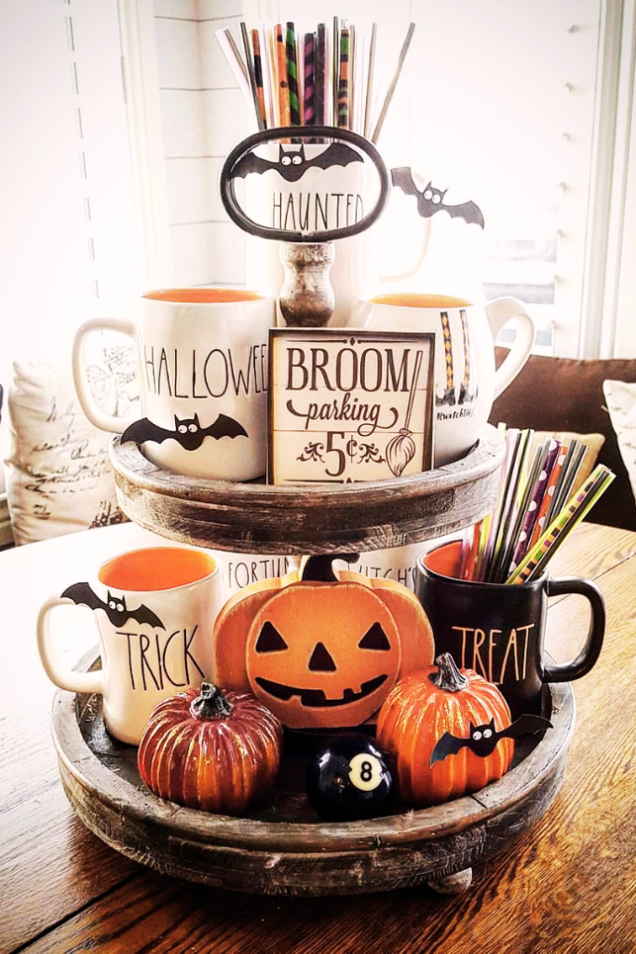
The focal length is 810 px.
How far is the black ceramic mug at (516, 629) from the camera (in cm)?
68.9
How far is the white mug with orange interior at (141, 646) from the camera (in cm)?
66.5
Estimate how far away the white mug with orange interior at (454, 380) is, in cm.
63.8
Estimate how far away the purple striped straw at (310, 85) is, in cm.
61.9
